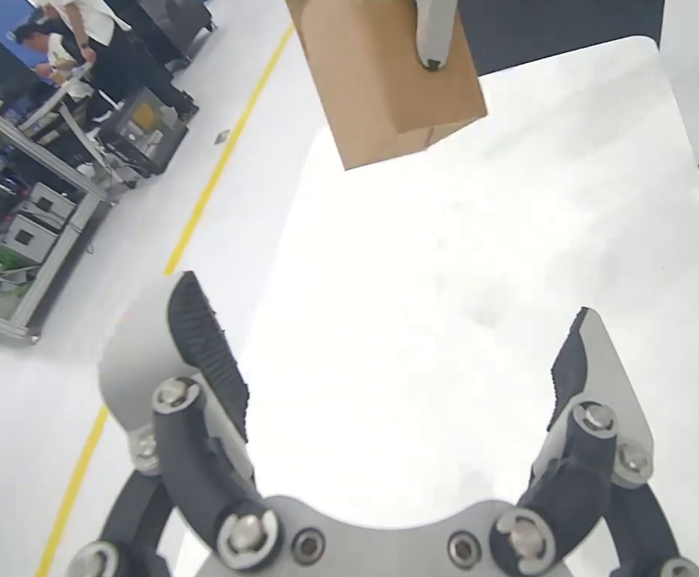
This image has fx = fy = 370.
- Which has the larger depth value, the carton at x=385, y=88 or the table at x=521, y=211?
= table
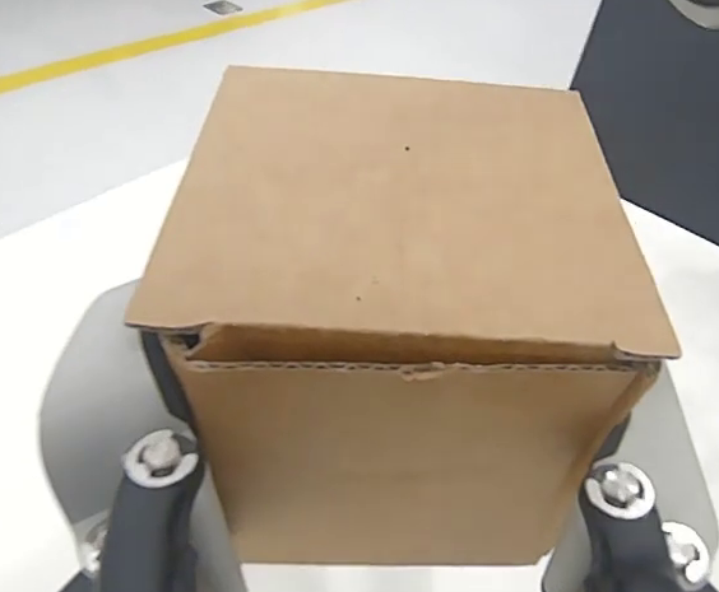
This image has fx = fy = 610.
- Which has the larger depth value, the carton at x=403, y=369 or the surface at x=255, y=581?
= surface at x=255, y=581
